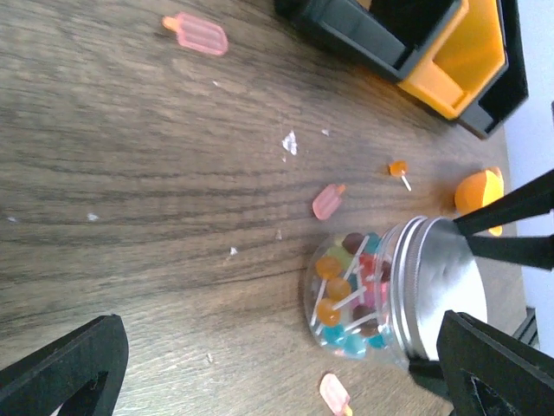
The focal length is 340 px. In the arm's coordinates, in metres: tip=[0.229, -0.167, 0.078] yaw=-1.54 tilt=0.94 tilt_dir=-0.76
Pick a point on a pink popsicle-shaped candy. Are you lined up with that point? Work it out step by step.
Pink popsicle-shaped candy: at (327, 201)
Where the gripper would land, going straight down: (164, 312)
Error right in the image ≈ 0.114 m
Error up in the image ≈ 0.065 m
Image right, in the arm's axes = (cos(yaw), sin(yaw)) = (cos(-1.54), sin(-1.54)) = (0.031, -1.000)
Image up, in the arm's axes = (-sin(yaw), cos(yaw)) = (1.000, 0.031)
Move = error right × image right + error up × image up = 0.114 × (0.031, -1.000) + 0.065 × (1.000, 0.031) = (0.069, -0.112) m
New position = tip + move = (0.229, -0.167) + (0.069, -0.112) = (0.298, -0.279) m
Distance to move = √(0.069² + (-0.112)²) = 0.132 m
Lined up (within 0.02 m)? 0.132 ≥ 0.02, so no
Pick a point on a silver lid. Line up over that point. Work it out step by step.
Silver lid: at (435, 277)
Where the gripper would land, going straight down: (164, 312)
Error right in the image ≈ 0.103 m
Error up in the image ≈ 0.014 m
Image right, in the arm's axes = (cos(yaw), sin(yaw)) = (cos(-1.54), sin(-1.54)) = (0.031, -1.000)
Image up, in the arm's axes = (-sin(yaw), cos(yaw)) = (1.000, 0.031)
Move = error right × image right + error up × image up = 0.103 × (0.031, -1.000) + 0.014 × (1.000, 0.031) = (0.017, -0.103) m
New position = tip + move = (0.229, -0.167) + (0.017, -0.103) = (0.246, -0.270) m
Distance to move = √(0.017² + (-0.103)²) = 0.104 m
Lined up before moving (within 0.02 m)? 0.104 ≥ 0.02, so no
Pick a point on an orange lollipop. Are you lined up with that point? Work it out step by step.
Orange lollipop: at (330, 316)
Where the gripper would land, going straight down: (164, 312)
Error right in the image ≈ 0.086 m
Error up in the image ≈ -0.008 m
Image right, in the arm's axes = (cos(yaw), sin(yaw)) = (cos(-1.54), sin(-1.54)) = (0.031, -1.000)
Image up, in the arm's axes = (-sin(yaw), cos(yaw)) = (1.000, 0.031)
Move = error right × image right + error up × image up = 0.086 × (0.031, -1.000) + (-0.008) × (1.000, 0.031) = (-0.005, -0.086) m
New position = tip + move = (0.229, -0.167) + (-0.005, -0.086) = (0.224, -0.253) m
Distance to move = √((-0.005)² + (-0.086)²) = 0.086 m
Lined up (within 0.02 m)? 0.086 ≥ 0.02, so no
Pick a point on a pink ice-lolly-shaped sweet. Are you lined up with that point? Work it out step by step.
Pink ice-lolly-shaped sweet: at (199, 35)
Where the gripper would land, going straight down: (164, 312)
Error right in the image ≈ 0.008 m
Error up in the image ≈ 0.135 m
Image right, in the arm's axes = (cos(yaw), sin(yaw)) = (cos(-1.54), sin(-1.54)) = (0.031, -1.000)
Image up, in the arm's axes = (-sin(yaw), cos(yaw)) = (1.000, 0.031)
Move = error right × image right + error up × image up = 0.008 × (0.031, -1.000) + 0.135 × (1.000, 0.031) = (0.135, -0.004) m
New position = tip + move = (0.229, -0.167) + (0.135, -0.004) = (0.364, -0.171) m
Distance to move = √(0.135² + (-0.004)²) = 0.135 m
Lined up (within 0.02 m)? 0.135 ≥ 0.02, so no
